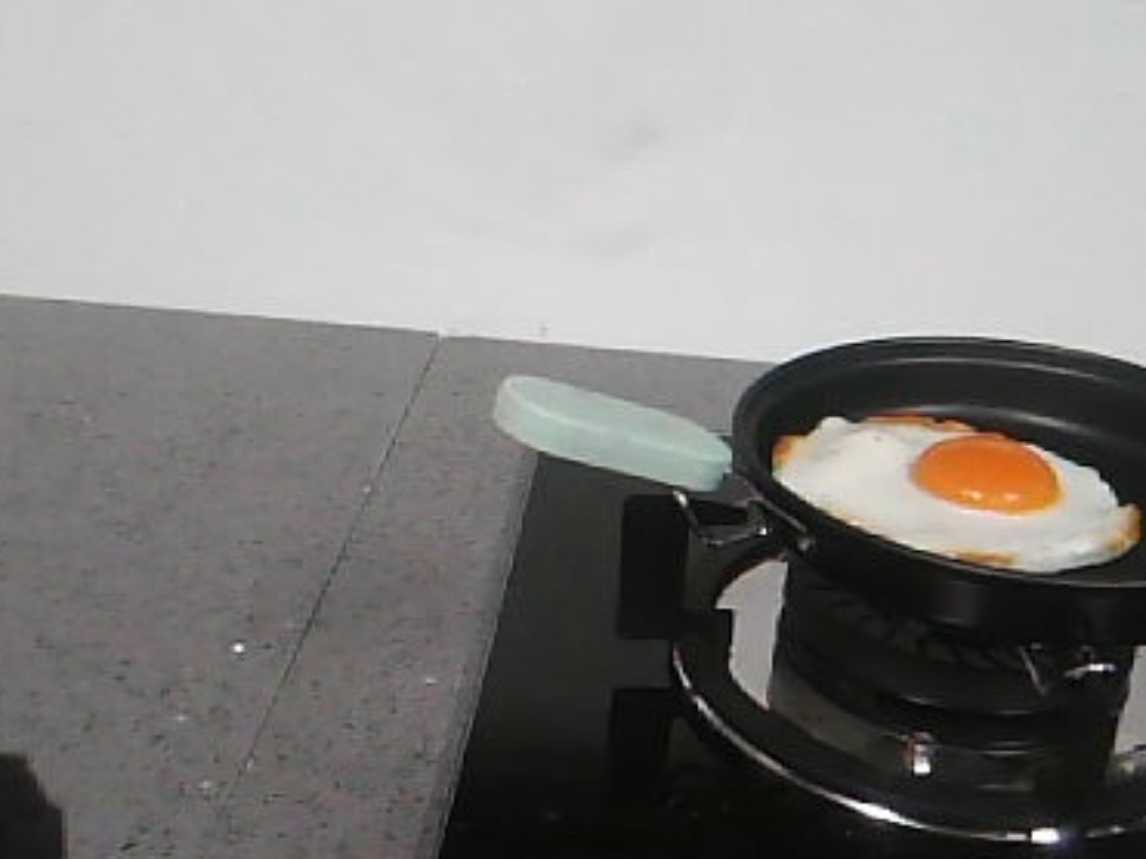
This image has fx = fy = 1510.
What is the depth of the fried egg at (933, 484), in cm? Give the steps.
True size ≈ 10.8 cm
Endpoints: (778, 445), (1137, 535)
Size in the image = √((1137 - 778)² + (535 - 445)²) = 370 px
Depth = focal length × true size / size in the image = 1510 × 10.8 / 370 = 44.1 cm
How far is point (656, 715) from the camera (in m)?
0.46
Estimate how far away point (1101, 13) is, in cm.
64.7
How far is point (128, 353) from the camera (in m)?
0.68
